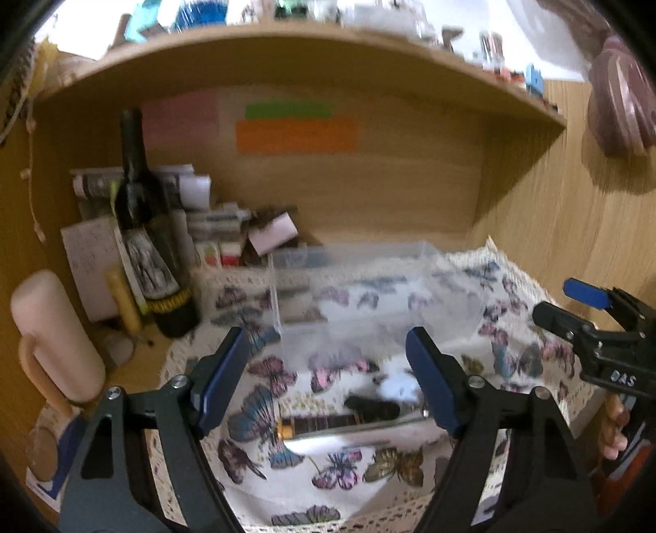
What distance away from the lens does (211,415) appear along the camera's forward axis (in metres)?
0.061

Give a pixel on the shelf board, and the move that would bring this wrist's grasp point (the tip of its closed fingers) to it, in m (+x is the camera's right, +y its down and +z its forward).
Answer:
(311, 53), offset (-0.017, -0.255, 0.062)

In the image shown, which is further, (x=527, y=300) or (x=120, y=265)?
(x=527, y=300)

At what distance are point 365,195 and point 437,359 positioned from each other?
417 mm

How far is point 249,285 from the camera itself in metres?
0.358

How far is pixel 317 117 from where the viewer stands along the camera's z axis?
0.370 metres

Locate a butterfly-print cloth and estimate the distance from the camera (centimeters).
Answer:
(340, 464), 16.6 centimeters

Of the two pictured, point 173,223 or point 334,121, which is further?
point 334,121

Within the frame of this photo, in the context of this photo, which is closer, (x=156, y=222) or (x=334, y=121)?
(x=156, y=222)

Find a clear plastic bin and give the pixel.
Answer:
(361, 295)

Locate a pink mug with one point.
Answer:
(53,341)

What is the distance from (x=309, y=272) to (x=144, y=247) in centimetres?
24.2

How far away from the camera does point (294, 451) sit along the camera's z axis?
16.7 centimetres

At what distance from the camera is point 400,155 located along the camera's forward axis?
0.433 m

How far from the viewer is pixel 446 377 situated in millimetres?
69

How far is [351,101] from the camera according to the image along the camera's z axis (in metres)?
0.365

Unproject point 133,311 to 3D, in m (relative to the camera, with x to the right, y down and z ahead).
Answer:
(-0.272, 0.064, 0.270)

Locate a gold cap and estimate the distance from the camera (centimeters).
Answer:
(285, 429), 18.7 centimeters

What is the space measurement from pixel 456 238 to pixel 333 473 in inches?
21.92

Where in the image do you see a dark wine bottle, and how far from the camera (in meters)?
(151, 242), 0.222 meters

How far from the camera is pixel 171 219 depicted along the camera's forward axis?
0.255 meters

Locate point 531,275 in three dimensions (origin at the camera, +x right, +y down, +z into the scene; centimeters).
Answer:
(39.6, 2.0, 37.3)

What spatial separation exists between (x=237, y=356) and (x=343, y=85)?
42.7cm
